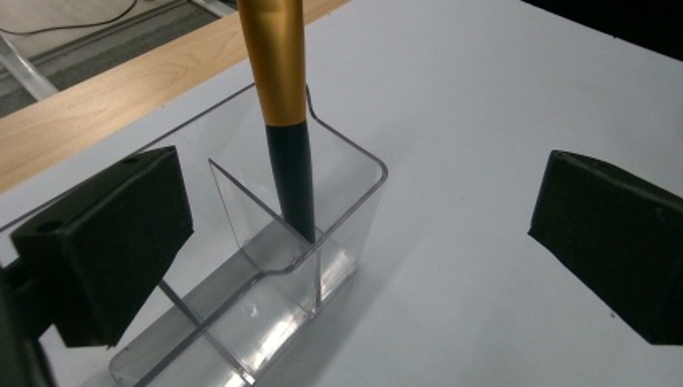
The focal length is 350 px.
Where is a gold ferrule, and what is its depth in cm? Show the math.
Pixel: (271, 18)
Opposite edges: (252, 63), (303, 61)
Size in pixels = √((303 − 252)² + (63 − 61)²) = 51 px
Real size ≈ 1.8 cm
Depth = focal length × real size / size in pixels = 350 × 1.8 / 51 = 12.4 cm
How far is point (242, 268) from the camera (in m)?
0.20
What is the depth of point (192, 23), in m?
1.55
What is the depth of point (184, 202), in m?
0.09
